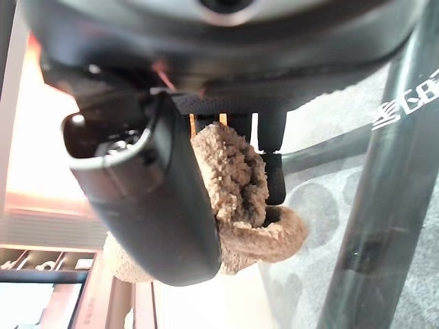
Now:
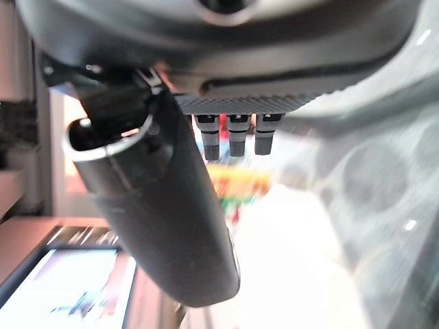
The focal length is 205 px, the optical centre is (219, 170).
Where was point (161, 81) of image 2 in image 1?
on the gripper
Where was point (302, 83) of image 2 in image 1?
on the gripper
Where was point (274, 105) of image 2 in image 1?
on the gripper
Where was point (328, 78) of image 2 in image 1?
on the gripper
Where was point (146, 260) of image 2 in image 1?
on the gripper
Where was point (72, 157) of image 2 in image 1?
on the gripper
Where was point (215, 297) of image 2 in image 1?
on the gripper
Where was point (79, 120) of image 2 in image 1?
on the gripper
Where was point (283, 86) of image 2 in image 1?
on the gripper
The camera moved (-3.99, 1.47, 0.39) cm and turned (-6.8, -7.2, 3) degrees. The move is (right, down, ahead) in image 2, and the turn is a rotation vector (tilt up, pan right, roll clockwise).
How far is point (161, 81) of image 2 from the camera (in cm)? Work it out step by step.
Match in image 1: it moves with the camera, so can't triangulate
Depth ≈ 5.5 cm
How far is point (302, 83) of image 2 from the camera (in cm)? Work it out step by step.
Match in image 1: it moves with the camera, so can't triangulate
Depth ≈ 5.8 cm
